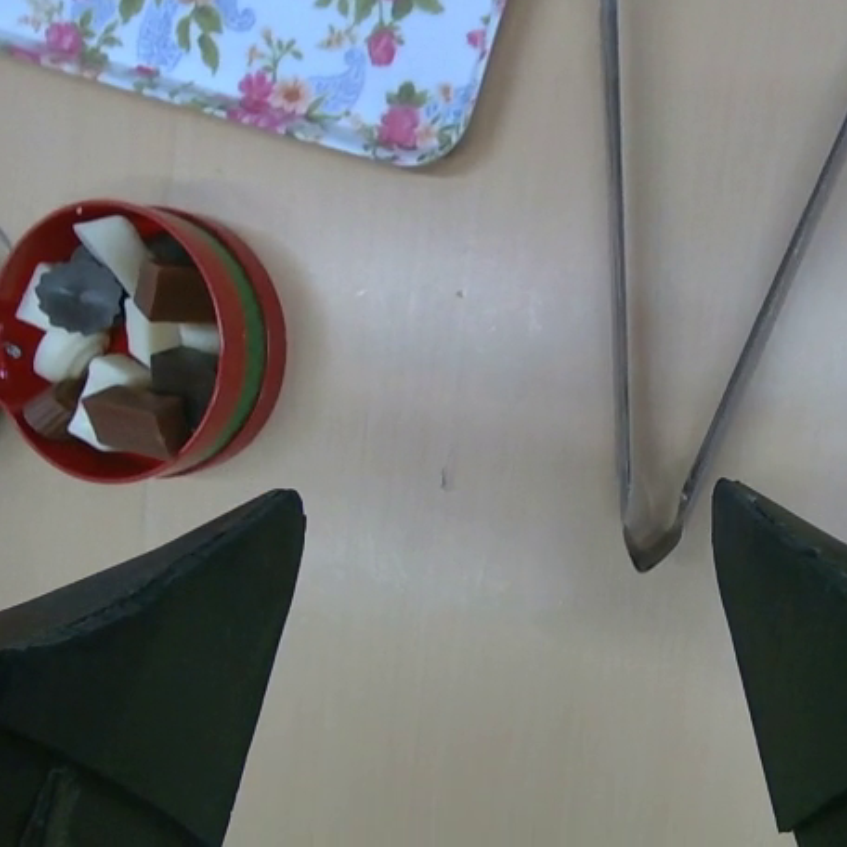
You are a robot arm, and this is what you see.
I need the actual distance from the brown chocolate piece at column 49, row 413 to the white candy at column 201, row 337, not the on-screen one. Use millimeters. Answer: 73 millimetres.
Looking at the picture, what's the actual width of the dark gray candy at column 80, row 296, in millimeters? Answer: 30 millimetres.
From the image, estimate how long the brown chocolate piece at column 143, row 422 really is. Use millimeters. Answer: 39 millimetres.
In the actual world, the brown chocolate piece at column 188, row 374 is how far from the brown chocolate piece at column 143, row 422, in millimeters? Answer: 23 millimetres.
